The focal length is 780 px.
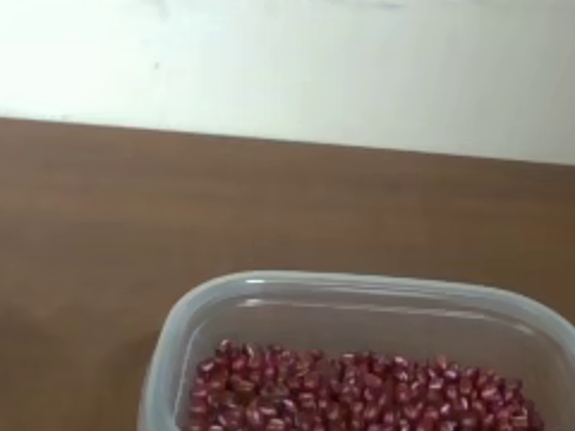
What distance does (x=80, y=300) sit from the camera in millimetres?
420

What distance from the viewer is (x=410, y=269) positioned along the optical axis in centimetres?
46.9

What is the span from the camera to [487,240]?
50.6 cm

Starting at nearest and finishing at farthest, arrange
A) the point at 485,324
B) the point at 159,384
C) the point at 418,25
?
1. the point at 159,384
2. the point at 485,324
3. the point at 418,25

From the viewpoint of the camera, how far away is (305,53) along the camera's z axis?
59.4cm

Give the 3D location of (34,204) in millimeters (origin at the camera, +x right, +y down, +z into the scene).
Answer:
(-157, -6, 507)

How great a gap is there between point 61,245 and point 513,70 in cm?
35.8

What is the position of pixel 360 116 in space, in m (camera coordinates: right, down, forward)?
(0.059, -0.078, 0.616)

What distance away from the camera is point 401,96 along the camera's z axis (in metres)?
0.607

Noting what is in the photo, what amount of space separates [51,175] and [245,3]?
18.5cm

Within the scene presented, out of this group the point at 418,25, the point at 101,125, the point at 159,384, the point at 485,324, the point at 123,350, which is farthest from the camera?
the point at 101,125

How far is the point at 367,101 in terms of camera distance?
2.002 feet

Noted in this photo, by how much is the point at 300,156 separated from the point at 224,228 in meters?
0.127

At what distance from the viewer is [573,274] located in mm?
476

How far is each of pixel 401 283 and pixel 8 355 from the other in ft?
0.629

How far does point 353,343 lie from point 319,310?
0.021m

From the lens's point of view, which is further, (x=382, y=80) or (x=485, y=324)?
(x=382, y=80)

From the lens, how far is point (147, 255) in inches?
18.25

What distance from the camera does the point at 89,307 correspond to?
0.415m

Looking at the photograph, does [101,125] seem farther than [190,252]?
Yes

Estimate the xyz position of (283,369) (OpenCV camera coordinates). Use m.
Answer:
(-0.001, 0.060, 0.300)

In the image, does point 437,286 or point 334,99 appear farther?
point 334,99

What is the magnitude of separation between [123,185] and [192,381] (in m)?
0.276
